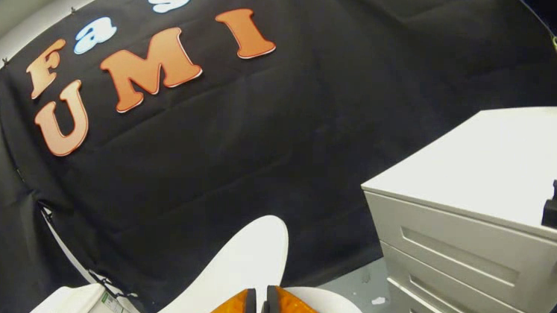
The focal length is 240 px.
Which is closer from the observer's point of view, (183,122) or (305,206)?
(183,122)

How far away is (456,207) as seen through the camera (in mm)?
215

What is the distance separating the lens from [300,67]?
992 mm

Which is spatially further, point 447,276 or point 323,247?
point 323,247

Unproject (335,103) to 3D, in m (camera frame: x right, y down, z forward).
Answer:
(0.248, -0.269, 1.035)

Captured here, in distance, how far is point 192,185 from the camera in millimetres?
971

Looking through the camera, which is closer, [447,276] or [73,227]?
[447,276]

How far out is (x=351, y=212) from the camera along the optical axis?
112.4 centimetres

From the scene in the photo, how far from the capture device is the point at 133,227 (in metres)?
0.944

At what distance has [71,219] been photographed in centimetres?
91.8

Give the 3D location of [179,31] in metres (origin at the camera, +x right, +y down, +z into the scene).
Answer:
(-0.410, -0.654, 0.883)

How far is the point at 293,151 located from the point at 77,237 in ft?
4.058

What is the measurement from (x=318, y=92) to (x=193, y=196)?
0.737 m

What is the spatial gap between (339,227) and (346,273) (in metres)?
0.323

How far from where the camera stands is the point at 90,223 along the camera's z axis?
0.941 m

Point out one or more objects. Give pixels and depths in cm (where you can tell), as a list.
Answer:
- white toilet lid (238,261)
- grey drawer cabinet (468,273)
- black cloth wall (260,139): 99.9 cm

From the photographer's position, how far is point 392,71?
3.388 feet

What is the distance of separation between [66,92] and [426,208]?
1373mm
